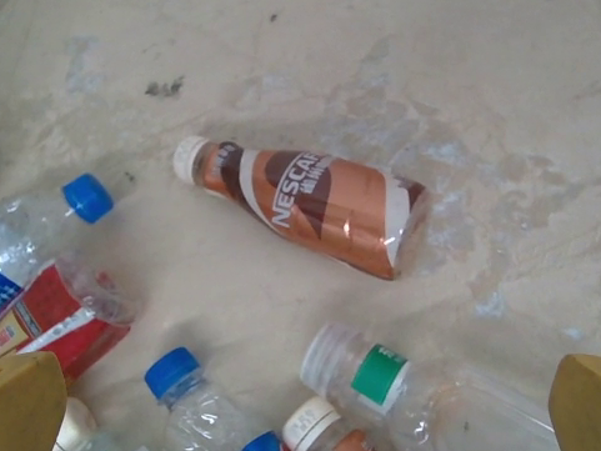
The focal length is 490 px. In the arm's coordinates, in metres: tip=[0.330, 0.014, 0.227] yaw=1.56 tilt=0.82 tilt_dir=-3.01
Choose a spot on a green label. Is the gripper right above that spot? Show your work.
Green label: at (379, 370)
Spot straight below the gripper: (359, 376)
Error right in the picture ≈ 0.011 m
Error up in the picture ≈ 0.003 m
Picture right, in the arm's axes = (cos(yaw), sin(yaw)) = (cos(1.56), sin(1.56)) = (0.011, 1.000)
Picture up, in the arm's axes = (-sin(yaw), cos(yaw)) = (-1.000, 0.011)
Move = error right × picture right + error up × picture up = 0.011 × (0.011, 1.000) + 0.003 × (-1.000, 0.011) = (-0.003, 0.011) m
New position = tip + move = (0.330, 0.014) + (-0.003, 0.011) = (0.327, 0.025) m
Distance to move = √((-0.003)² + 0.011²) = 0.011 m
Lined up (within 0.02 m)? 0.011 < 0.02, so yes
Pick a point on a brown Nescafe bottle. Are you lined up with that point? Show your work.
Brown Nescafe bottle: at (349, 211)
Spot straight below the gripper: (359, 376)
Error right in the picture ≈ -0.001 m
Error up in the picture ≈ 0.082 m
Picture right, in the arm's axes = (cos(yaw), sin(yaw)) = (cos(1.56), sin(1.56)) = (0.011, 1.000)
Picture up, in the arm's axes = (-sin(yaw), cos(yaw)) = (-1.000, 0.011)
Move = error right × picture right + error up × picture up = -0.001 × (0.011, 1.000) + 0.082 × (-1.000, 0.011) = (-0.082, 0.000) m
New position = tip + move = (0.330, 0.014) + (-0.082, 0.000) = (0.248, 0.014) m
Distance to move = √((-0.082)² + 0.000²) = 0.082 m
Lined up (within 0.02 m)? 0.082 ≥ 0.02, so no
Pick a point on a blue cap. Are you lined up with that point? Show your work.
Blue cap: at (85, 193)
Spot straight below the gripper: (359, 376)
Error right in the picture ≈ -0.170 m
Error up in the picture ≈ 0.110 m
Picture right, in the arm's axes = (cos(yaw), sin(yaw)) = (cos(1.56), sin(1.56)) = (0.011, 1.000)
Picture up, in the arm's axes = (-sin(yaw), cos(yaw)) = (-1.000, 0.011)
Move = error right × picture right + error up × picture up = -0.170 × (0.011, 1.000) + 0.110 × (-1.000, 0.011) = (-0.112, -0.169) m
New position = tip + move = (0.330, 0.014) + (-0.112, -0.169) = (0.218, -0.155) m
Distance to move = √((-0.112)² + (-0.169)²) = 0.203 m
Lined up (within 0.02 m)? 0.203 ≥ 0.02, so no
